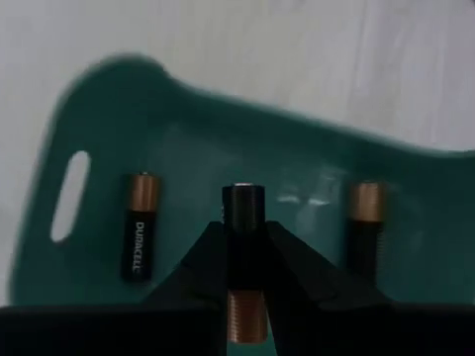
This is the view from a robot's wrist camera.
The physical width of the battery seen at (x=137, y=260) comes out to 1.3 centimetres.
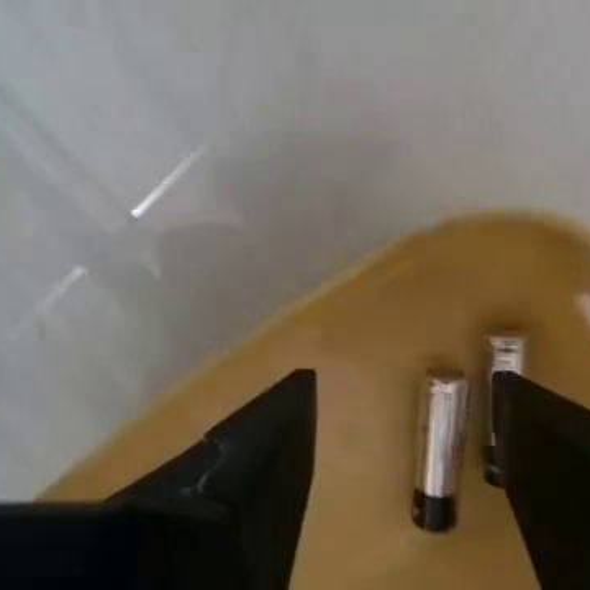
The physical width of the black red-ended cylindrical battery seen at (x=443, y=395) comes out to 1.3 centimetres.
